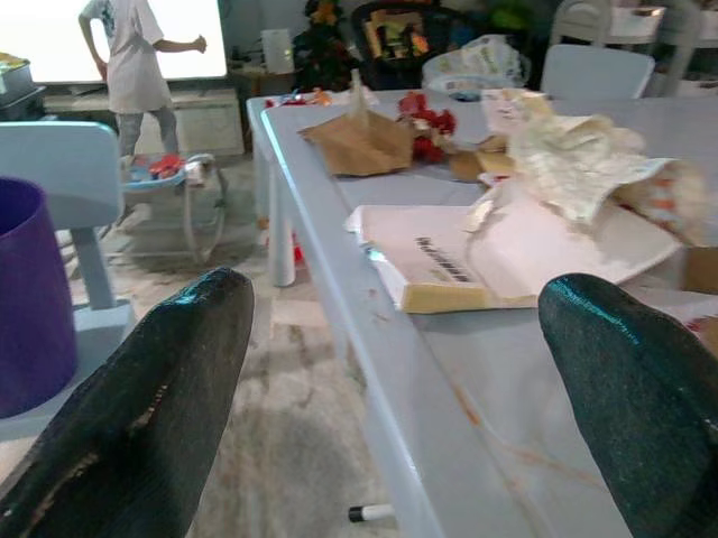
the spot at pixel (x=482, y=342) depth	216 mm
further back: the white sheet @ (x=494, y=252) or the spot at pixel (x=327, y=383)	The spot at pixel (x=327, y=383)
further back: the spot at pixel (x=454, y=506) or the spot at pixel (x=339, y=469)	The spot at pixel (x=339, y=469)
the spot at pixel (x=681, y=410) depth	61 mm
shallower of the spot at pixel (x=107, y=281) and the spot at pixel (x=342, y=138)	The spot at pixel (x=342, y=138)
